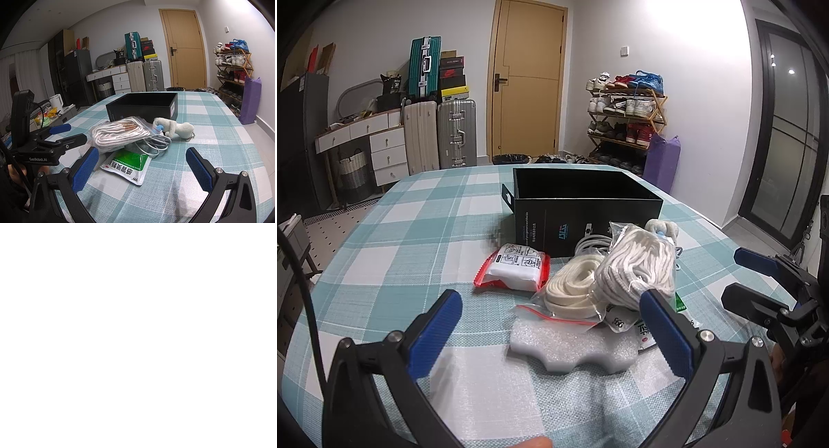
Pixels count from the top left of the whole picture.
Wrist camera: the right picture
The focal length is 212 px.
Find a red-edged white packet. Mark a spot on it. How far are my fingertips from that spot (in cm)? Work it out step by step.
Where the fingertips would meet: pixel (551, 284), depth ≈ 13.1 cm
Red-edged white packet: pixel (515, 268), depth ≈ 19.2 cm
Forward = object depth − fingertip depth = 19.2 − 13.1 = 6.1 cm
Right of the fingertips ≈ -3.3 cm
Down from the fingertips ≈ 0.1 cm
Total distance = √(forward² + right² + down²) = √(6.1² + (-3.3)² + 0.1²) = 6.9 cm
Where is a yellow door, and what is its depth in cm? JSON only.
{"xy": [529, 79], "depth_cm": 202.4}
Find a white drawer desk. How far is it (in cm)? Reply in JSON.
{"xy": [381, 138], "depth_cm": 124.5}
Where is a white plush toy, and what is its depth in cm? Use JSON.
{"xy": [662, 227], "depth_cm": 23.0}
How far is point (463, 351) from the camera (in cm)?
13.4
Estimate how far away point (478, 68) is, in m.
1.70
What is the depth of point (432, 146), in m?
1.53
